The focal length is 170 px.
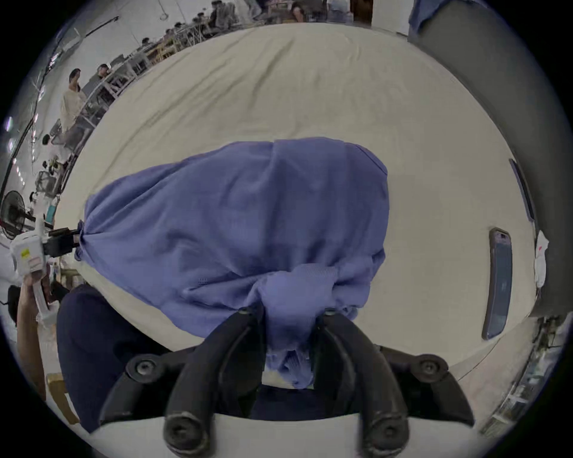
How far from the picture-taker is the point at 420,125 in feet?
0.541

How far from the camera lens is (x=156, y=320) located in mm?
136

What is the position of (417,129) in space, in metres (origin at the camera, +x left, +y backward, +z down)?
(-0.184, -0.163, -0.140)

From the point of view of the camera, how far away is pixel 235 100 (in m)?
0.210

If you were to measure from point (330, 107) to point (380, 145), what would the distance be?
0.085 metres

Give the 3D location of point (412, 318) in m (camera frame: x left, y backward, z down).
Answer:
(-0.112, -0.109, 0.079)

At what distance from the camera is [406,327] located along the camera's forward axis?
107 mm

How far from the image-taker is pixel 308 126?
0.175 meters

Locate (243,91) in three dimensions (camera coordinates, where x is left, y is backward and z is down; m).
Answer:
(0.072, -0.216, -0.229)

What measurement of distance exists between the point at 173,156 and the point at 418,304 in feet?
1.093

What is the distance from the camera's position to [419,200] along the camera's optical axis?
0.137 metres

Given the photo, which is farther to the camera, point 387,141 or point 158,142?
point 158,142

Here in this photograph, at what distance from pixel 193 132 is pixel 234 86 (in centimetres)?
12.8

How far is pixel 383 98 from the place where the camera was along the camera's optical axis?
0.607ft

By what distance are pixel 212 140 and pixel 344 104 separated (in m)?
0.184

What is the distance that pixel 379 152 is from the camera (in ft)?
0.513

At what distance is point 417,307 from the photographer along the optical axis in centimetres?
11.0

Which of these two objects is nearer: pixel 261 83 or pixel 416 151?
pixel 416 151

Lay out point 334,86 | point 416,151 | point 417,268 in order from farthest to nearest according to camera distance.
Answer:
point 334,86 → point 416,151 → point 417,268

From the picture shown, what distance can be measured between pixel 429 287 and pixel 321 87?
0.298 metres

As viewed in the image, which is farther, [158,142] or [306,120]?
[158,142]

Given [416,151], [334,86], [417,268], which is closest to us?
[417,268]

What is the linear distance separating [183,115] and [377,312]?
15.22 inches
